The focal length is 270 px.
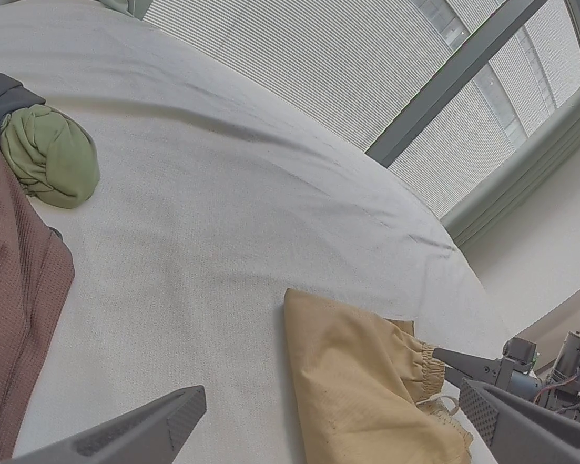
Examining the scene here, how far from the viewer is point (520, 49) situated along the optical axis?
1003 mm

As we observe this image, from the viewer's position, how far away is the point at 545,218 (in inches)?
54.23

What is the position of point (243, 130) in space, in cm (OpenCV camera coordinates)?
(-10.2, -21.6, 57.0)

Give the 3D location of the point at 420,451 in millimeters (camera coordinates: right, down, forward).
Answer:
(122, 216, 197)

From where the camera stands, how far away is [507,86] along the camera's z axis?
1145 millimetres

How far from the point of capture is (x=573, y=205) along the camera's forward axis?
1.229m

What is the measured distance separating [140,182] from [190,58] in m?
0.671

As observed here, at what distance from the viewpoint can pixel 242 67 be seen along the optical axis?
42.70 inches

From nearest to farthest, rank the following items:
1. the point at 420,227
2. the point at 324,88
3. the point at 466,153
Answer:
1. the point at 420,227
2. the point at 324,88
3. the point at 466,153

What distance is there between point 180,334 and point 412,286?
0.483 meters

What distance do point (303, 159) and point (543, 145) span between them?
5.579 ft

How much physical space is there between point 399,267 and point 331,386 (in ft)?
1.358

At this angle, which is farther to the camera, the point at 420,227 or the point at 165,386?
the point at 420,227

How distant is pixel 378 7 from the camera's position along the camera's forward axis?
963 mm

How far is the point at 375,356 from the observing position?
0.904 feet

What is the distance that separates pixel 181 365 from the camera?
0.202 m

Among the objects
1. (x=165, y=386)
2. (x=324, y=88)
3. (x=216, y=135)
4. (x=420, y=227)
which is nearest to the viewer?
(x=165, y=386)

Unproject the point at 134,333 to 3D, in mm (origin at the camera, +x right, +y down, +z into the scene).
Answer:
(-128, 79, 198)

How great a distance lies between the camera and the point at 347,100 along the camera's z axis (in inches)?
49.69

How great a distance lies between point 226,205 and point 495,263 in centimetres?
199.2

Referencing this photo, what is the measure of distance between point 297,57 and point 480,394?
131.4cm

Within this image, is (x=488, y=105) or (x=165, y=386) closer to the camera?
(x=165, y=386)

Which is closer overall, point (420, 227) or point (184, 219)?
point (184, 219)
